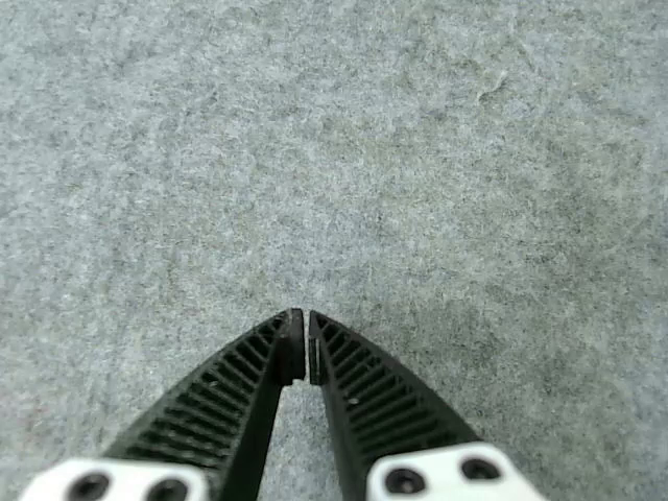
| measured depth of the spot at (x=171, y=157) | 18.3cm. |
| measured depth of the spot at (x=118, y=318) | 16.5cm. |
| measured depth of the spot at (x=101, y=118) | 19.0cm. |
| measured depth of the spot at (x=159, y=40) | 19.9cm. |
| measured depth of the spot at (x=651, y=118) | 17.0cm. |
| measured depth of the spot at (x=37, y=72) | 20.0cm. |
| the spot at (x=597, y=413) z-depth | 14.3cm. |
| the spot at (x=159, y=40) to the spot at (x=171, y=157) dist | 5.5cm. |
